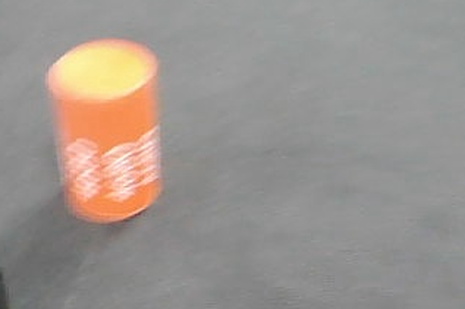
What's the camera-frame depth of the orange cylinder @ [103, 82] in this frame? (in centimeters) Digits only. 32.3
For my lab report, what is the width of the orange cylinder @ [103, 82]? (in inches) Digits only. 1.9
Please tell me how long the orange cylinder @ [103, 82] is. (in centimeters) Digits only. 8.9
